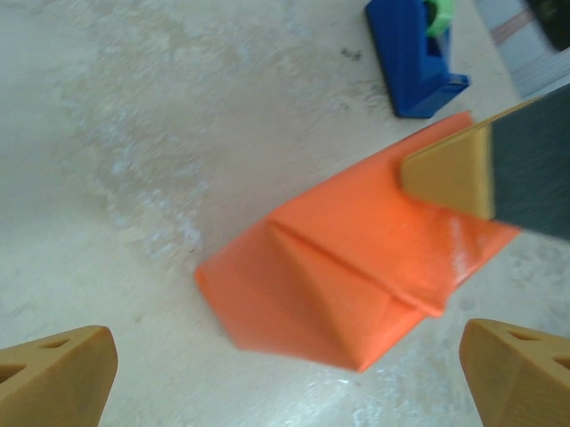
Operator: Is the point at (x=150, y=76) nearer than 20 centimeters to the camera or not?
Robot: no
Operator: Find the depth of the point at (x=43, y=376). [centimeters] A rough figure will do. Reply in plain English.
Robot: From the lens, the point at (x=43, y=376) is about 7 centimeters away.
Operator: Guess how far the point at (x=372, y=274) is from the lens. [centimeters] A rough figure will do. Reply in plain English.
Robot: From where the picture was taken, the point at (x=372, y=274) is about 14 centimeters away.
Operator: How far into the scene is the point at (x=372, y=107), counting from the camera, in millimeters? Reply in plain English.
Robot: Measured from the camera, the point at (x=372, y=107) is 390 millimeters away.
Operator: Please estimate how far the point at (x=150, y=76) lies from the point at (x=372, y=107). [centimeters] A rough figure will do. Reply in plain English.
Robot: The vector from the point at (x=150, y=76) to the point at (x=372, y=107) has a length of 24 centimeters.
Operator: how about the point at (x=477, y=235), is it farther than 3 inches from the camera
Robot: yes
